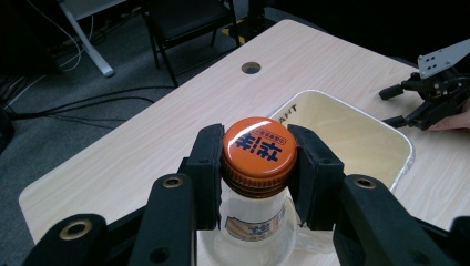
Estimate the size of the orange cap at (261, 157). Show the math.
Physical span ~ 2.6 cm
Opposite edges: (223, 156), (295, 159)
Span in the image = sqrt((295 - 223)**2 + (159 - 156)**2) = 72 px
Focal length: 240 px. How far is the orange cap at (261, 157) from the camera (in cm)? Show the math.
Distance from the camera = focal length * physical span / span in the image = 240 * 2.6 / 72 = 8.7 cm
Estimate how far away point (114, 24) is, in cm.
207.8
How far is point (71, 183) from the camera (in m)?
0.449
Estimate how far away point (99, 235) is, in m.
0.055
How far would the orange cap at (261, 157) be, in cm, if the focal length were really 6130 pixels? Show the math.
Distance from the camera = focal length * physical span / span in the image = 6130 * 2.6 / 72 = 221.4 cm
